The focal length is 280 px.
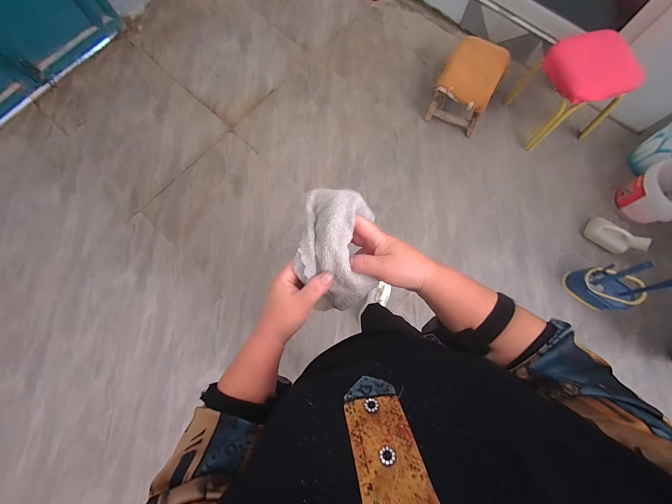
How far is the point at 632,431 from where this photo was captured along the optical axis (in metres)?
0.200

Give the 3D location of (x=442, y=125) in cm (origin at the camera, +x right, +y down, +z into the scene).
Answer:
(51.7, -61.3, 137.0)

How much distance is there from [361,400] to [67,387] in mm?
1440

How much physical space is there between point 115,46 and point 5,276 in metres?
1.234

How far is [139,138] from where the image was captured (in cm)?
135.9

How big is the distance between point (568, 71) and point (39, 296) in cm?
227.6

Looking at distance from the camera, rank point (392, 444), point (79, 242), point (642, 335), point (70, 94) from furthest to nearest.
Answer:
point (70, 94) > point (79, 242) > point (642, 335) > point (392, 444)

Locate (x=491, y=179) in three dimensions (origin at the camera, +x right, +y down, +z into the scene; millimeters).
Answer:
(707, -329, 1289)

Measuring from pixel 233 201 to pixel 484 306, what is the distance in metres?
1.189

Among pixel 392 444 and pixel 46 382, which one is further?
pixel 46 382

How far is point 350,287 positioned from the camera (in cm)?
34.2

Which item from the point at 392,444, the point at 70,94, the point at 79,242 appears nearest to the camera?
the point at 392,444

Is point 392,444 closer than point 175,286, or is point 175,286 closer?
point 392,444

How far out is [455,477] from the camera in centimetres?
17.2

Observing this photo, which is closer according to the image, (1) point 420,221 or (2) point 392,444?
(2) point 392,444

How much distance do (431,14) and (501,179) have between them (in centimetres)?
95.5

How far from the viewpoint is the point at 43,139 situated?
1330mm

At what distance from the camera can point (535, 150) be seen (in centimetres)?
129.4

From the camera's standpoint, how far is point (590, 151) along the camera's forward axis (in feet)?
4.264

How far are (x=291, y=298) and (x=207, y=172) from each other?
3.946 feet

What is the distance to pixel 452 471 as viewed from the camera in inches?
6.88

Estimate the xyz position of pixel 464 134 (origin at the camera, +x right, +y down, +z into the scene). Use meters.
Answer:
(0.614, -0.564, 1.353)

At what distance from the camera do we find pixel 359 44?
4.762 ft
